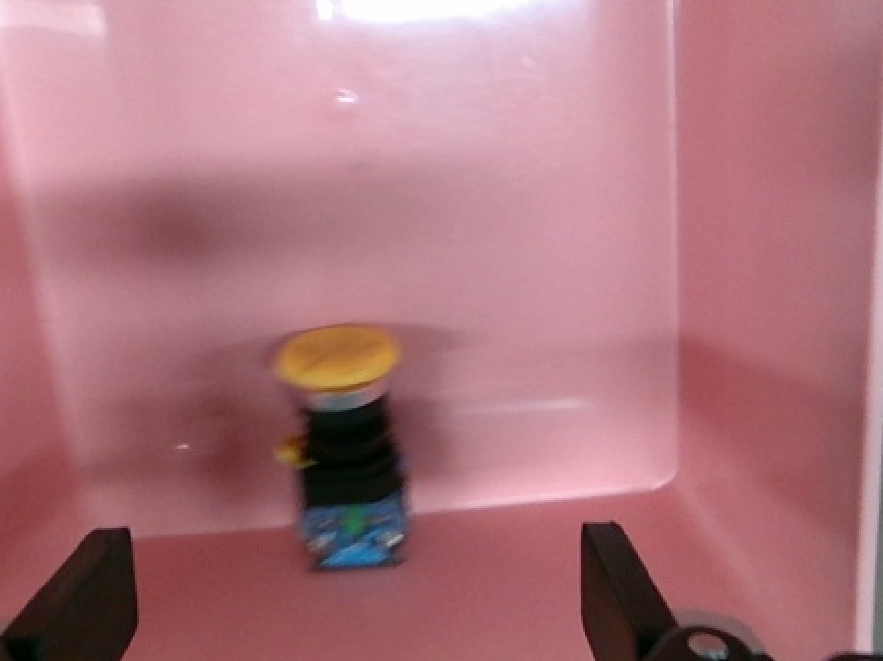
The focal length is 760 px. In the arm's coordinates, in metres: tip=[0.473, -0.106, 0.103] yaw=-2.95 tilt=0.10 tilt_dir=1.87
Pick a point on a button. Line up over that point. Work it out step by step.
Button: pixel (348, 471)
Going straight down, the gripper lands at: (368, 402)
Offset right in the picture: about -0.008 m
Offset up in the picture: about -0.024 m
Picture right, in the arm's axes = (cos(yaw), sin(yaw)) = (cos(-2.95), sin(-2.95)) = (-0.982, -0.190)
Picture up, in the arm's axes = (-sin(yaw), cos(yaw)) = (0.190, -0.982)
Move = offset right * picture right + offset up * picture up = -0.008 * (-0.982, -0.190) + (-0.024) * (0.190, -0.982) = (0.003, 0.025) m
New position = tip + move = (0.473, -0.106) + (0.003, 0.025) = (0.476, -0.081) m
Distance to move = sqrt(0.003^2 + 0.025^2) = 0.025 m
Lined up before the move (within 0.02 m)? 0.025 >= 0.02, so no
